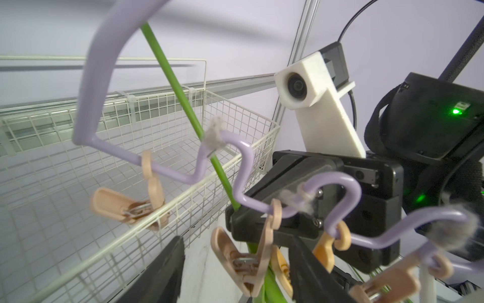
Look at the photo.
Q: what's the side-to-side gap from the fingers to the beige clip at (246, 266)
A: right by 0.5 cm
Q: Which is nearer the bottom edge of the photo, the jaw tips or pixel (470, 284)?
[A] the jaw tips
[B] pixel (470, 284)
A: B
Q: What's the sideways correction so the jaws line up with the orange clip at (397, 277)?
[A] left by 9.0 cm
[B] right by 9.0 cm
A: B
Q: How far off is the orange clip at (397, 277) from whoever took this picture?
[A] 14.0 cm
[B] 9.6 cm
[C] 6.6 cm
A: B
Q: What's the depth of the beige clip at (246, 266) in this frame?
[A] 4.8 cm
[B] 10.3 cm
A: B
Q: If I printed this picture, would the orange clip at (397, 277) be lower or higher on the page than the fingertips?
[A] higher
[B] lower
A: B
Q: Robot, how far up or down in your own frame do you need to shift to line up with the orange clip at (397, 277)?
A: down by 1.6 cm
